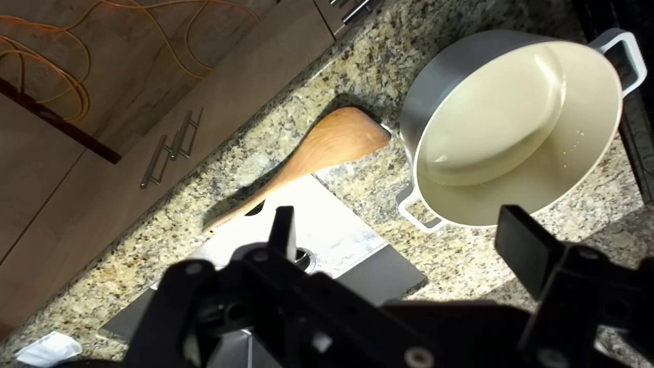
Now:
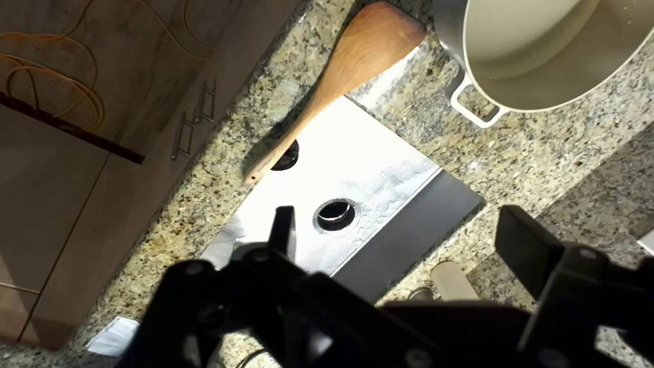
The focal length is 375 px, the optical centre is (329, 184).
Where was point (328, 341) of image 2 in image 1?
on the gripper
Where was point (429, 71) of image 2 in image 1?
[391, 166]
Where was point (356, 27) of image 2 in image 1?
[329, 122]
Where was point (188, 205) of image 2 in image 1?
[144, 243]
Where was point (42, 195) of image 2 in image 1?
[6, 184]
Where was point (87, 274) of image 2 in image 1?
[35, 273]
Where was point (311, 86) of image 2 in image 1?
[280, 161]
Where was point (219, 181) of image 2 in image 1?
[179, 227]
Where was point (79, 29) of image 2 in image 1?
[81, 26]
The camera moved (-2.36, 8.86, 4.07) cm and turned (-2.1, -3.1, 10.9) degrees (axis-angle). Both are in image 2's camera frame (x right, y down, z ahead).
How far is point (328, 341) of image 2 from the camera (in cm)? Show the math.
In image 1: it moves with the camera, so can't triangulate
Depth ≈ 8.3 cm
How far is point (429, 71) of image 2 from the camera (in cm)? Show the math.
In image 1: (391, 166)
Lens distortion: small
Corrected for the turn = (391, 166) rotated by (2.1, 3.1, -10.9) degrees = (406, 139)
Disparity in y = 139 − 71 = 68 px
Pixels from centre = 139 − 184 = -45 px
Depth = (focal length × move down − pixels from centre × move ahead) / disparity = (375 × 8.86 − (-45) × 4.07) / 68 = (3322.5 − (-183.15)) / 68 = 3505.65 / 68 = 51.6 cm
